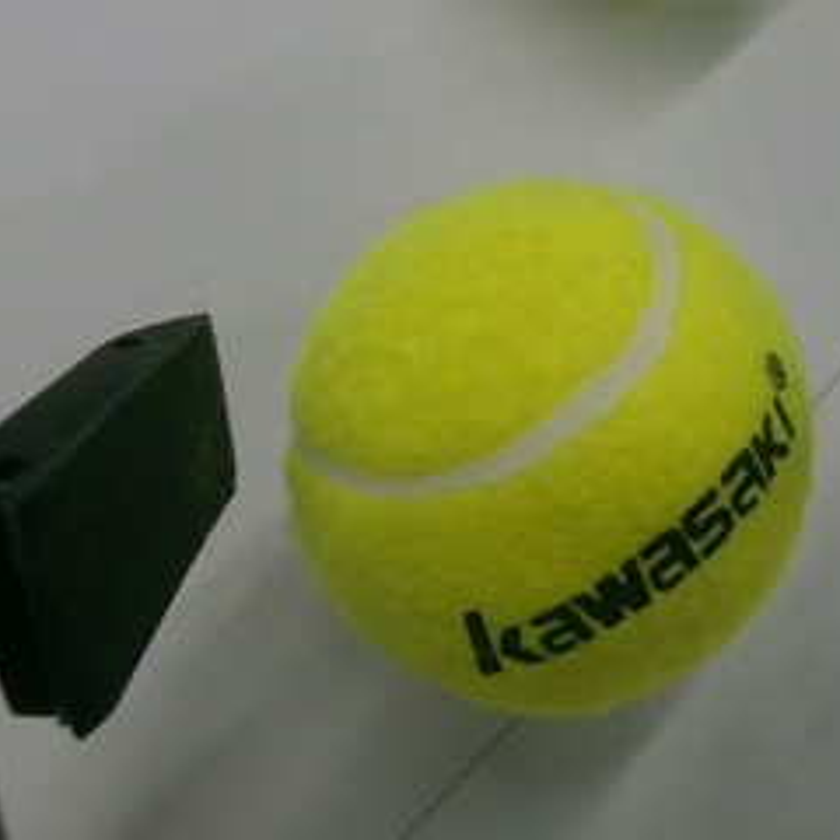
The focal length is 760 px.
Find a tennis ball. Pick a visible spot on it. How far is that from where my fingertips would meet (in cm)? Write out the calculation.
Where the fingertips would meet: at (544, 387), depth ~ 10.8 cm
Tennis ball: at (551, 463), depth ~ 7.1 cm
Forward = object depth - fingertip depth = 7.1 - 10.8 = -3.7 cm
Right of the fingertips ~ -0.1 cm
Down from the fingertips ~ 0.9 cm
Straight-line distance = sqrt(forward**2 + right**2 + down**2) = sqrt((-3.7)**2 + (-0.1)**2 + 0.9**2) = 3.8 cm
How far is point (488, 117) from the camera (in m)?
0.155
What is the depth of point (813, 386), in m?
0.144
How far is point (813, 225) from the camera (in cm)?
15.5
